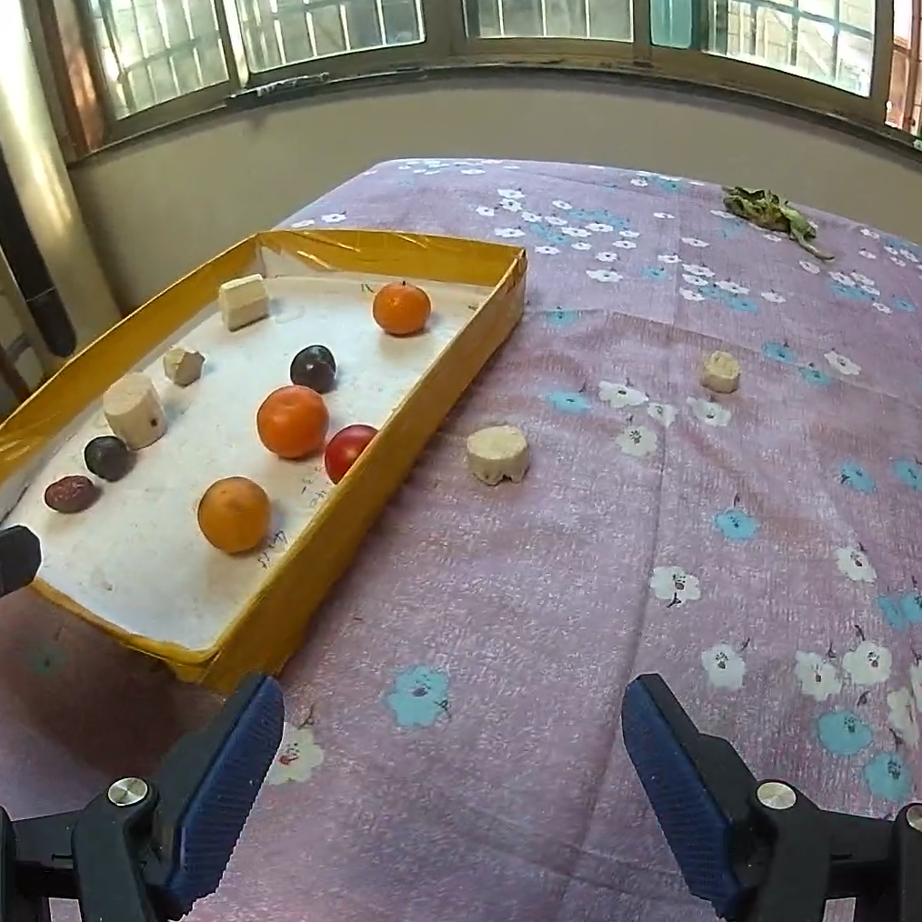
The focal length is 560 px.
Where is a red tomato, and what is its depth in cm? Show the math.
Position in the image: (337, 453)
Edges: (325, 471), (363, 425)
Span in the image = √((363 - 325)² + (471 - 425)²) = 60 px
Actual span ≈ 2.6 cm
Distance from the camera = focal length · actual span / span in the image = 560 · 2.6 / 60 = 24.3 cm
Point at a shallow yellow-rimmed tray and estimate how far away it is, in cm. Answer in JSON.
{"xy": [130, 563], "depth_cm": 23.0}
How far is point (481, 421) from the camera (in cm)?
27.6
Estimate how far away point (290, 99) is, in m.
1.11
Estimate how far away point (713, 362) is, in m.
0.27
